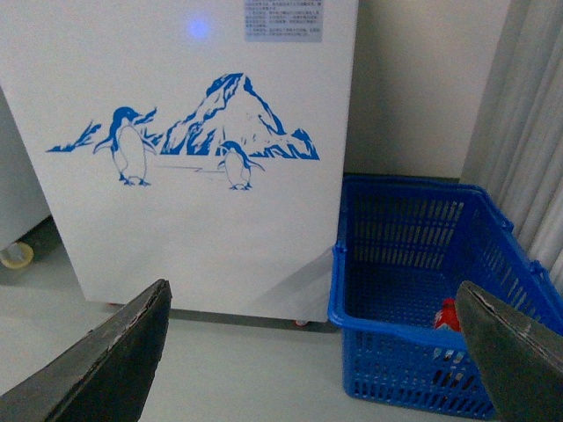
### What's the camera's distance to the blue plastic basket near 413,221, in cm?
roughly 83.3 cm

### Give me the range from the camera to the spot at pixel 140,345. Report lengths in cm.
roughly 8.2 cm

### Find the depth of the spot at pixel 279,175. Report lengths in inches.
roughly 21.4 in

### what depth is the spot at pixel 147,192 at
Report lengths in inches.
roughly 22.8 in

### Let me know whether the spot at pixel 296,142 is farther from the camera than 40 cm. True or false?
true

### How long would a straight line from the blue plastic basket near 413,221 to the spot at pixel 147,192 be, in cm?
roughly 59.6 cm

